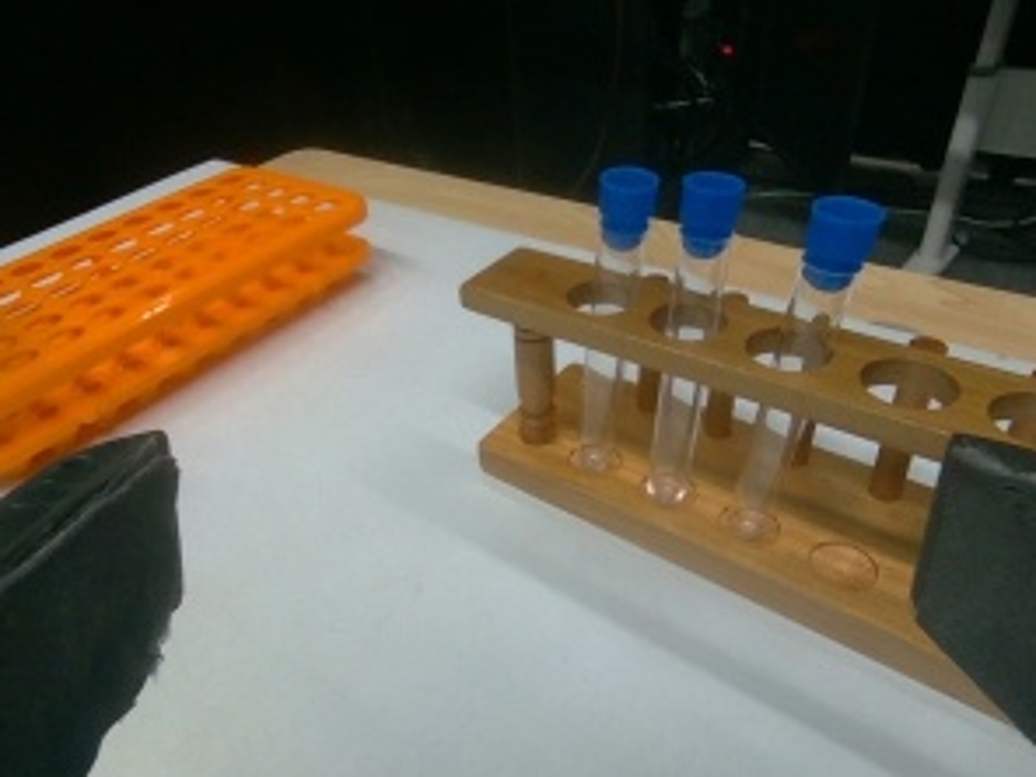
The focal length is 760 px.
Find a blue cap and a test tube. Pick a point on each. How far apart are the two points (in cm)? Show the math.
Blue cap: at (624, 183), depth ≈ 21.3 cm
Test tube: at (712, 190), depth ≈ 20.0 cm
Gap across the image ≈ 2.1 cm
Depth gap = 21.3 - 20.0 = 1.3 cm
Distance = √(gap across the image² + depth gap²) = √(2.1² + 1.3²) = 2.5 cm
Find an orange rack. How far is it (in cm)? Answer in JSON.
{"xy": [110, 313], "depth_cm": 35.7}
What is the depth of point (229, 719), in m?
0.233
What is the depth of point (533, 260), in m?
0.266
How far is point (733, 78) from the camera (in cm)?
186.2
